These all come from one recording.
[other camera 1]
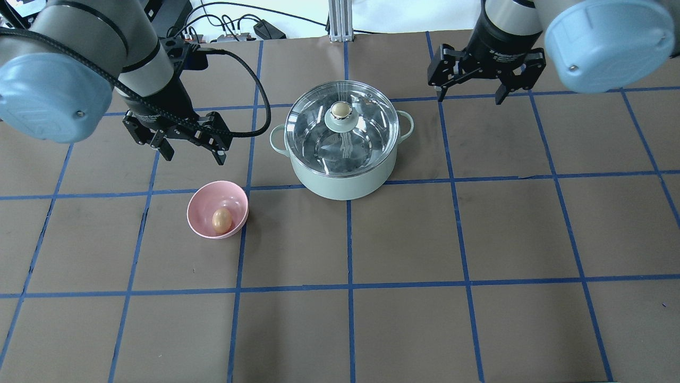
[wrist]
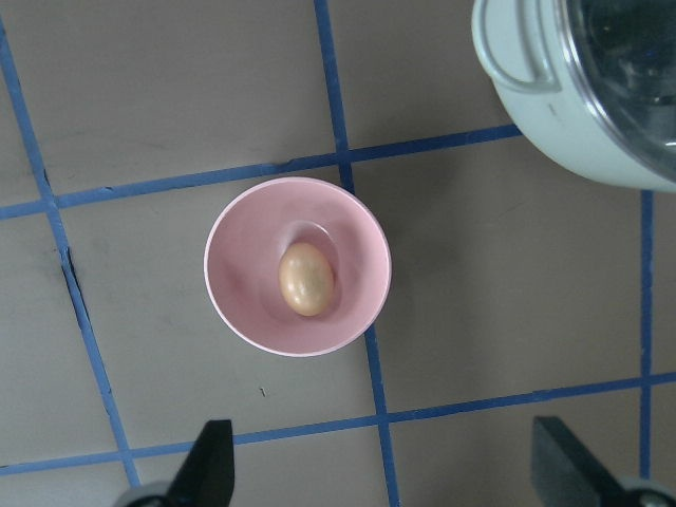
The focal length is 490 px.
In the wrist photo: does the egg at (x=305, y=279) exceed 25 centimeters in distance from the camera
yes
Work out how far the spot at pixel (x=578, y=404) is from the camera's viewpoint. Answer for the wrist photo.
44.2 centimeters
